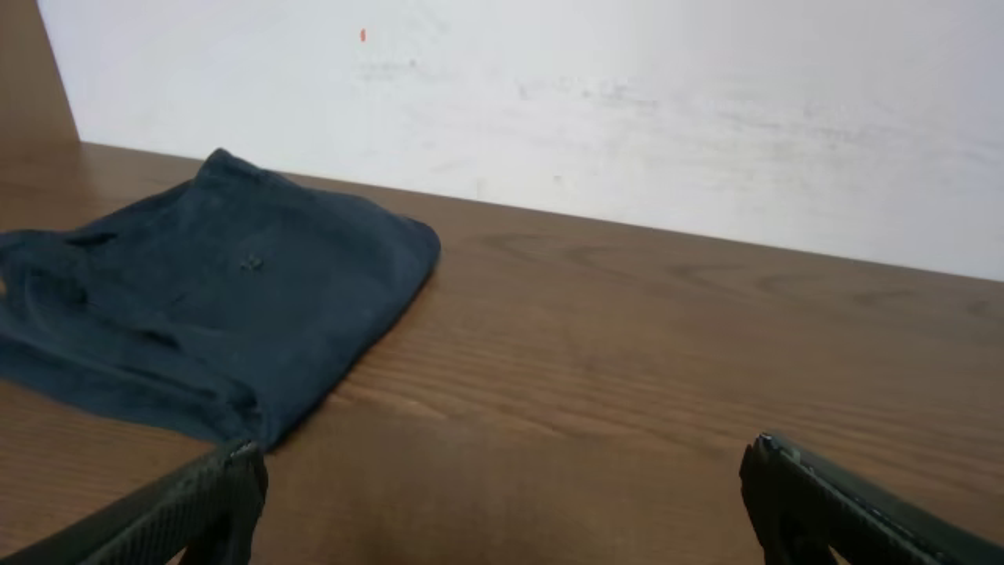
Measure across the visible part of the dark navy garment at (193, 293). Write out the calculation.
Actual span ≈ 26.2 cm
Edge pixels: (13, 232), (362, 351)
Span in pixels = √((362 − 13)² + (351 − 232)²) = 369 px
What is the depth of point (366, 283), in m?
0.379
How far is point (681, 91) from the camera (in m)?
0.537
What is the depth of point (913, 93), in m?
0.524
